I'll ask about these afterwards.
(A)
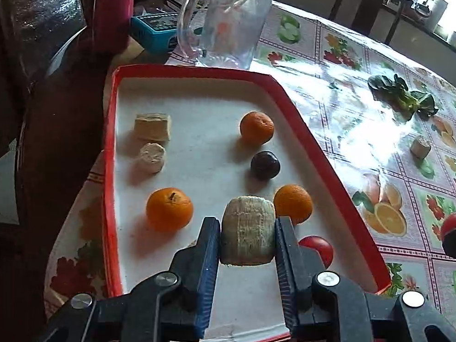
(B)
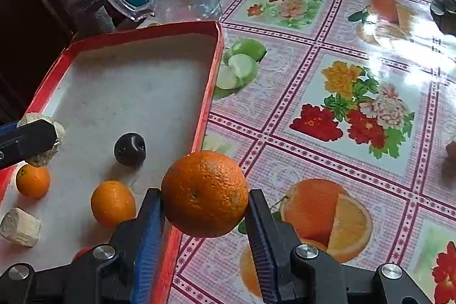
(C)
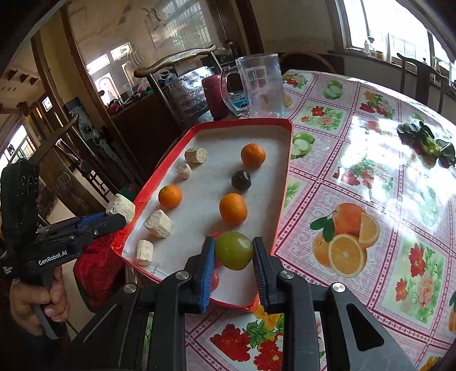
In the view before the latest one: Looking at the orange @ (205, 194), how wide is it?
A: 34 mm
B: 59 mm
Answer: A
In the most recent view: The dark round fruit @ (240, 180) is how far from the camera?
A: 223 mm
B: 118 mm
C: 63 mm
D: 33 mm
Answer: A
